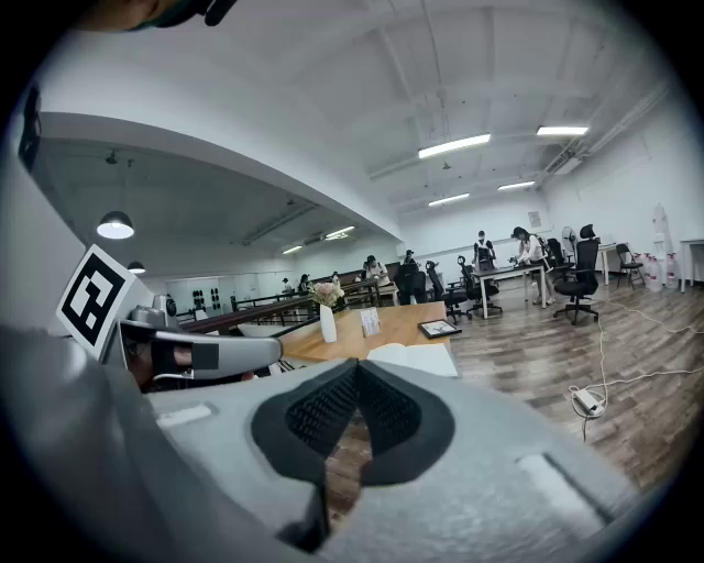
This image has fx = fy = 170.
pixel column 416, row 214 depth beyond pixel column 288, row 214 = 4 ft
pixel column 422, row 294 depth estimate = 9 ft
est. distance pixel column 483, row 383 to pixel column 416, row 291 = 6 ft
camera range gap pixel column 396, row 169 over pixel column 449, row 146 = 5 ft
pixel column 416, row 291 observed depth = 9 ft
